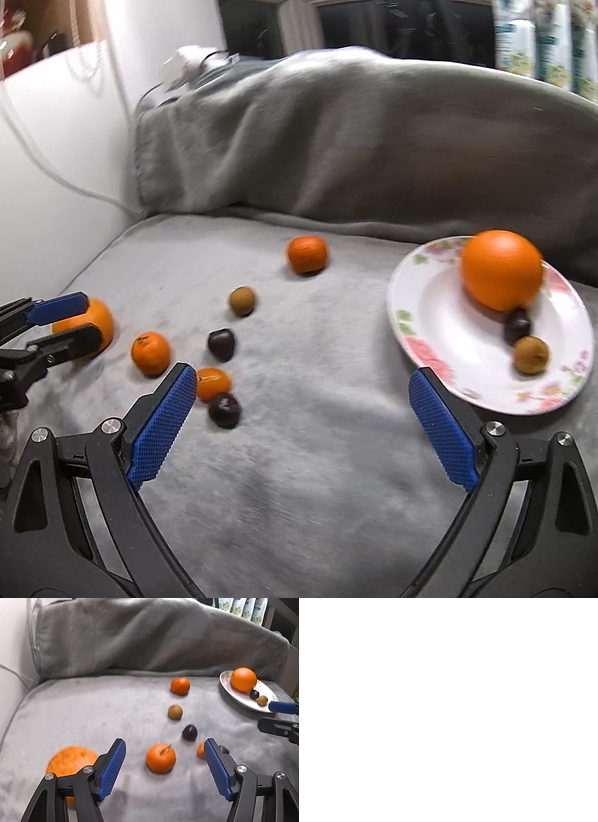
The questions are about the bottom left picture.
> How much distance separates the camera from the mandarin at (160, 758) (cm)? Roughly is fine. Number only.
16
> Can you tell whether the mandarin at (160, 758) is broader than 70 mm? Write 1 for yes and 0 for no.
0
